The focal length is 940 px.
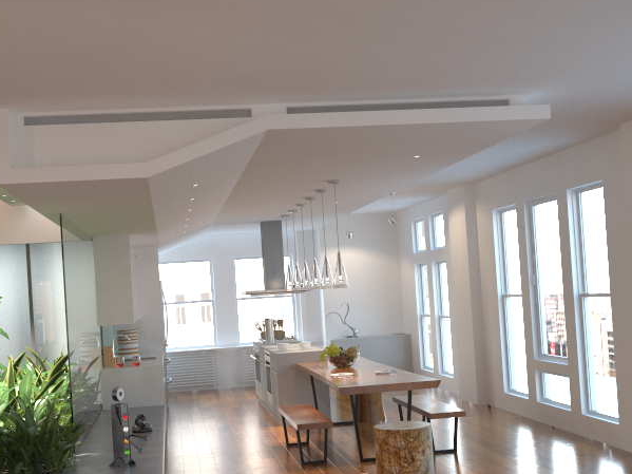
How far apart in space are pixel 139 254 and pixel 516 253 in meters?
5.14

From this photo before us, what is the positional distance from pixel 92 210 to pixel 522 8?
4.22 m

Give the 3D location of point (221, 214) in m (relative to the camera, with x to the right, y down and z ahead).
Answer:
(-1.17, -0.27, 11.50)

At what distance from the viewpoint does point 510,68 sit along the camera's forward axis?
5297mm

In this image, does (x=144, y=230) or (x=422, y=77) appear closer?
(x=422, y=77)

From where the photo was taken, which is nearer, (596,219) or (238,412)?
(596,219)

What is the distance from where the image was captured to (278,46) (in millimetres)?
4504

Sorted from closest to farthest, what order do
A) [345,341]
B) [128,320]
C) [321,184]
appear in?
[321,184] < [128,320] < [345,341]

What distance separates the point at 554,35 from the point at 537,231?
17.9ft

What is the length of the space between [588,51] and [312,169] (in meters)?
3.11

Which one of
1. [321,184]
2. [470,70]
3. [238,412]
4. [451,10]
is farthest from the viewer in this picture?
[238,412]

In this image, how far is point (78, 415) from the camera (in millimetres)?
7662

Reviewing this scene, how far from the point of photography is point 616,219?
7.99 meters

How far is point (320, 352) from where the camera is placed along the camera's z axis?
10.8 m

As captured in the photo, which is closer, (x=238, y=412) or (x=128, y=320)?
(x=128, y=320)

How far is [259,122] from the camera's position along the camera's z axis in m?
5.69

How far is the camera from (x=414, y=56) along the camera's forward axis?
487cm

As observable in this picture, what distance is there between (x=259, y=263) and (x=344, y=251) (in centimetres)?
151

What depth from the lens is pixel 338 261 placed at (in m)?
8.56

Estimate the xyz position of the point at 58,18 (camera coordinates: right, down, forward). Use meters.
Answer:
(-1.05, -0.89, 3.82)

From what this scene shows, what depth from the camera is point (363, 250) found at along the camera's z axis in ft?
50.3

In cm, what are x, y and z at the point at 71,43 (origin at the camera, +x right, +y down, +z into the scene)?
(-110, -86, 420)

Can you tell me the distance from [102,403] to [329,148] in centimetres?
490
